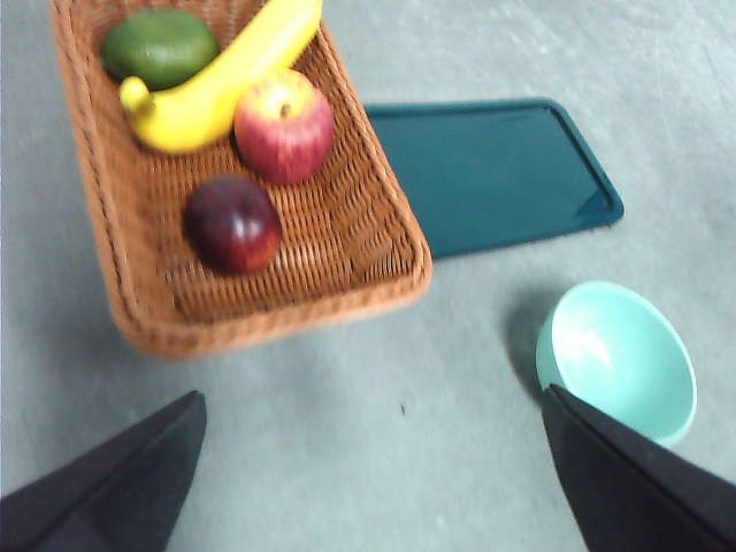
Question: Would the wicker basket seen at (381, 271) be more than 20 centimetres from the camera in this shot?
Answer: Yes.

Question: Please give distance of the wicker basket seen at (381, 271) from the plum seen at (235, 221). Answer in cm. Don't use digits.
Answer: Eleven centimetres.

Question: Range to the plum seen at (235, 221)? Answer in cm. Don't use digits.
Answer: Thirty-one centimetres.

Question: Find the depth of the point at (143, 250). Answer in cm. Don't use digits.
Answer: Thirty-two centimetres.

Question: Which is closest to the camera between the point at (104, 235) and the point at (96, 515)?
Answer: The point at (96, 515).

